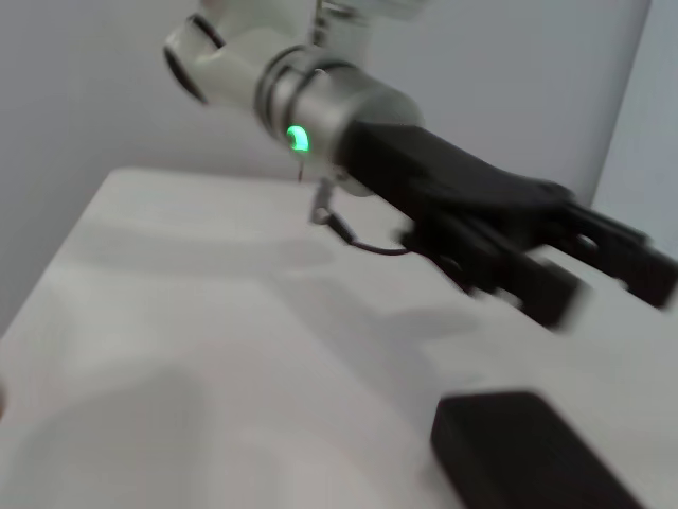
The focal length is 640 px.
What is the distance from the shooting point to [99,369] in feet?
1.28

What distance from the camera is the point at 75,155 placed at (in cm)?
73.6

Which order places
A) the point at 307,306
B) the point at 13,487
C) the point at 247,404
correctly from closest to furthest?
the point at 13,487 < the point at 247,404 < the point at 307,306

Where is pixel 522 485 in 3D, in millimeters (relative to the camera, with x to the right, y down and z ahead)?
(88, 113, 321)

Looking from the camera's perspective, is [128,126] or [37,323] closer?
[37,323]

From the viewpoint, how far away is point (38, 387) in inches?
14.44

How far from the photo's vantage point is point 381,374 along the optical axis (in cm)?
43.5

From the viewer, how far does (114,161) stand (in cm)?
74.3

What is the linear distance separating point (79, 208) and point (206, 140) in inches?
6.87

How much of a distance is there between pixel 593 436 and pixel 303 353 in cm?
19.6

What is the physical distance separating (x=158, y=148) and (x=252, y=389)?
16.92 inches

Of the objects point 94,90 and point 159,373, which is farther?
point 94,90

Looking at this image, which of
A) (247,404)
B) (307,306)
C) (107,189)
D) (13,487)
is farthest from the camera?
(107,189)

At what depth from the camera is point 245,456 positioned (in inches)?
13.66

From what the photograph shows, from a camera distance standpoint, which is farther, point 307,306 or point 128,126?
point 128,126

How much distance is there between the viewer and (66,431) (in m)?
0.34

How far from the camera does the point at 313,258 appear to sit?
57.2 centimetres

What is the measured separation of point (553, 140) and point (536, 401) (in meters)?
0.48

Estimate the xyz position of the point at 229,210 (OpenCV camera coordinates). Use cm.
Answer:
(-11.6, -4.6, 63.7)

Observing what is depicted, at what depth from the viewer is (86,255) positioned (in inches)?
20.10

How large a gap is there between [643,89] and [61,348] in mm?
693

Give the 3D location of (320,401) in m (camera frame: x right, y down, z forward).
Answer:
(-0.016, 0.090, 0.398)

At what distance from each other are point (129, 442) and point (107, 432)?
0.01 m
